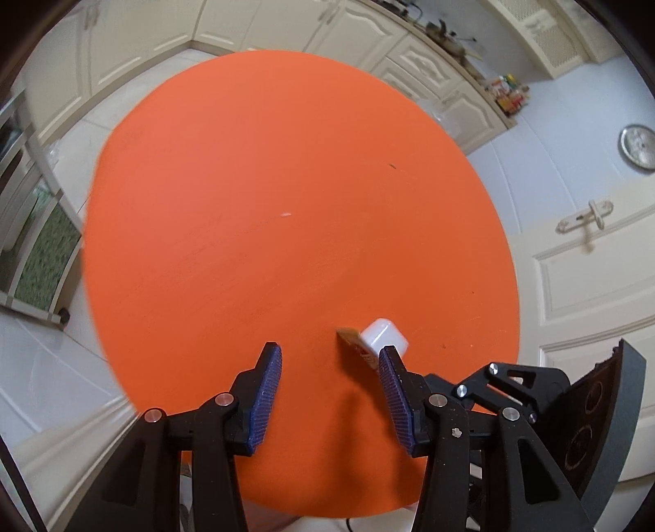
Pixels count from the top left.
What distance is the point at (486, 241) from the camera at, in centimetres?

Around 37.2 cm.

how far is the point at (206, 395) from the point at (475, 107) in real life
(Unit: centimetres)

Around 168.6 cm.

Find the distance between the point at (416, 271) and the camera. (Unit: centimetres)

Around 25.2 cm.

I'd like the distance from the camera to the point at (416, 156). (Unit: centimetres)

Around 32.7 cm.

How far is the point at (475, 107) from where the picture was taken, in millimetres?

Around 1018 mm.

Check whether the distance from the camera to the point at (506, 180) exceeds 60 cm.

Yes.

